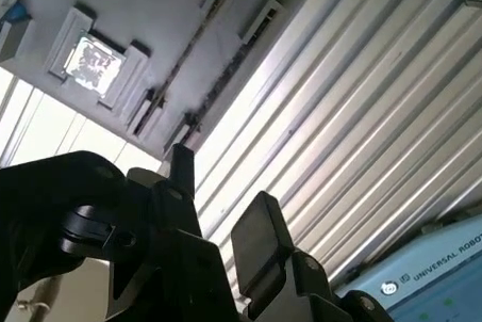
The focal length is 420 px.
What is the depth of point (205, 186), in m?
0.394
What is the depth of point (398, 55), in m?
0.337
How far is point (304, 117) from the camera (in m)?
0.362
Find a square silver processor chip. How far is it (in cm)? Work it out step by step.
Pixel: (93, 64)
Edge pixels: (72, 51), (114, 78)
Apparent size = sqrt((114 - 72)**2 + (78 - 51)**2) = 50 px
Real size ~ 3.6 cm
Distance from the camera = focal length * real size / apparent size = 420 * 3.6 / 50 = 30.2 cm
